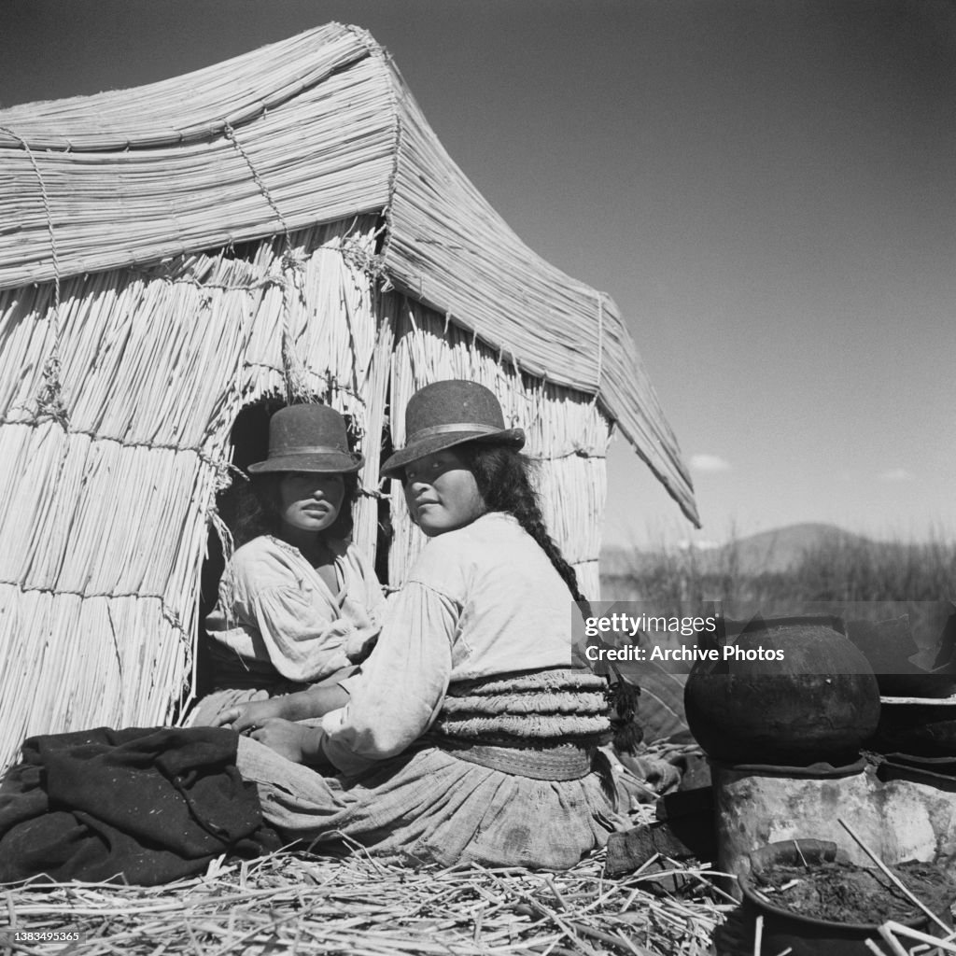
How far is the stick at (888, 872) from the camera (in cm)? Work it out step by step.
Edge pixels: (838, 822), (951, 934)
Real span ≈ 36.5 cm
Span in the image = sqrt((951 - 838)^2 + (934 - 822)^2) = 159 px
Focal length ≈ 850 px
Depth = focal length * real span / span in the image = 850 * 36.5 / 159 = 195.1 cm
